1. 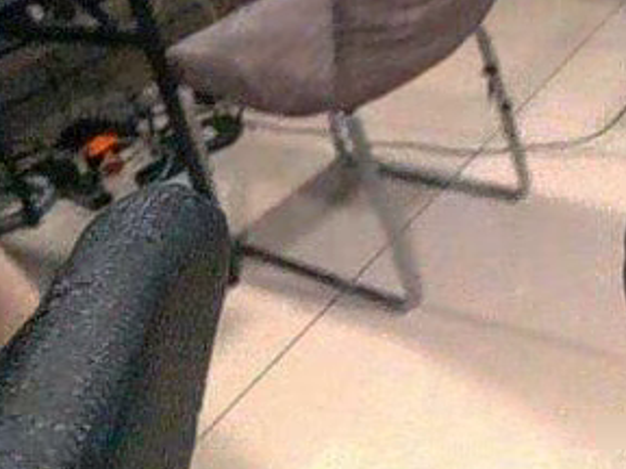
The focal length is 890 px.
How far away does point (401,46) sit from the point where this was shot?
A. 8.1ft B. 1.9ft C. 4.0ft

C

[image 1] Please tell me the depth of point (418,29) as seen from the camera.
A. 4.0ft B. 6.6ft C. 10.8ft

A

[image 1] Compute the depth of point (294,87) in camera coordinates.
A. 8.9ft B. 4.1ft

B

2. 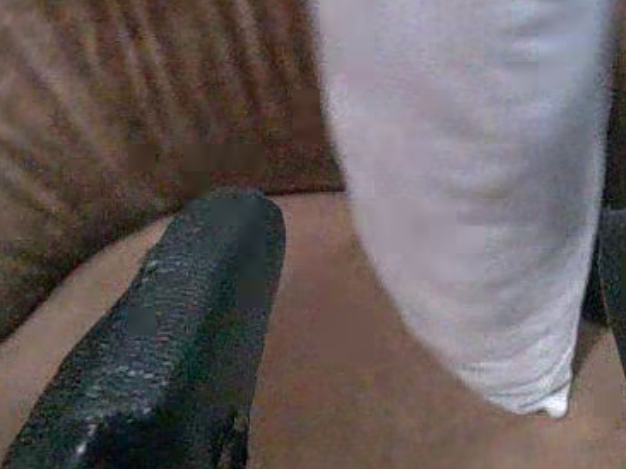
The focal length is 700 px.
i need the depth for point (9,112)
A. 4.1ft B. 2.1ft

B

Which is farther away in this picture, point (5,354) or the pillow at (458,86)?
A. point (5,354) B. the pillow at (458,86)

A

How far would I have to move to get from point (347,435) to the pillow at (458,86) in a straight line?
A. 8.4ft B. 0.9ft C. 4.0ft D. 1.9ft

B

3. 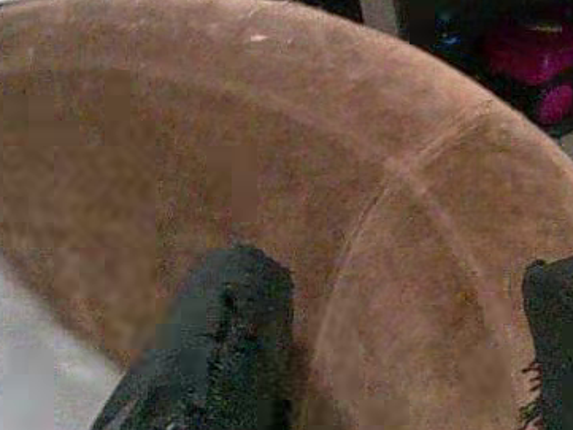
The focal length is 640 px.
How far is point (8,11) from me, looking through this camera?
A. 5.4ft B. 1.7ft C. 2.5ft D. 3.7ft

B

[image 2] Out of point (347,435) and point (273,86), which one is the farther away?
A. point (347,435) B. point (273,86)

B

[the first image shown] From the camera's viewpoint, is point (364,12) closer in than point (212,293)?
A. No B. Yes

A

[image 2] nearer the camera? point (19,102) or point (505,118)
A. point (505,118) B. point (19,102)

A

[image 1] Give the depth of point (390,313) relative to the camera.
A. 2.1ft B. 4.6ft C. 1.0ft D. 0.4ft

B

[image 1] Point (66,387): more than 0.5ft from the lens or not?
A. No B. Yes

A

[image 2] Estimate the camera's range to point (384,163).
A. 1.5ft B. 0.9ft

A

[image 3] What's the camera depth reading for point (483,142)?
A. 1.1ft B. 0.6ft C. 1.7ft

A

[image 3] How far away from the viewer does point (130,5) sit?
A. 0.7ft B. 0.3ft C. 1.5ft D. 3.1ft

C

